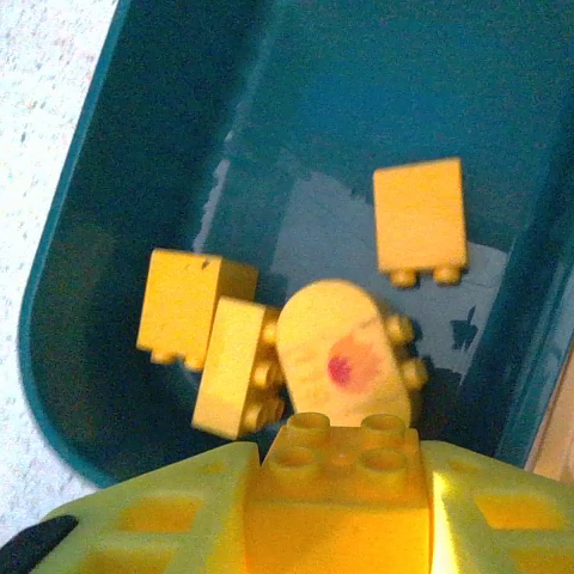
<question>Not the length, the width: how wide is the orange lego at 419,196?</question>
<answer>1.2 inches.</answer>
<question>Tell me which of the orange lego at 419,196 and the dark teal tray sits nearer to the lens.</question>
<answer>The orange lego.</answer>
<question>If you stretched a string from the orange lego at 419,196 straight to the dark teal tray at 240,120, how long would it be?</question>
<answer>3.7 inches.</answer>
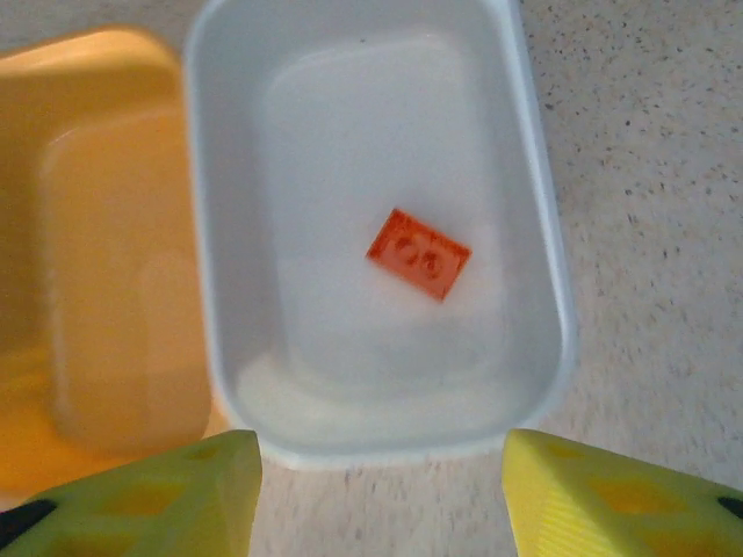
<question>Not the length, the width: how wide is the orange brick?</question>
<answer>1.2 inches.</answer>
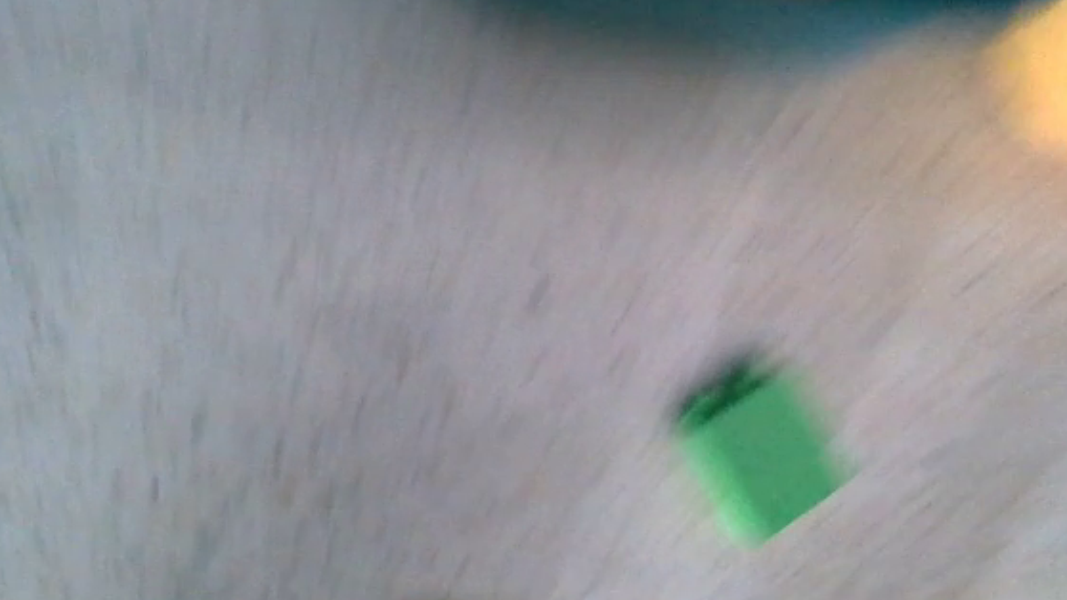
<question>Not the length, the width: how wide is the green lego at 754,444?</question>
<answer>1.3 inches.</answer>
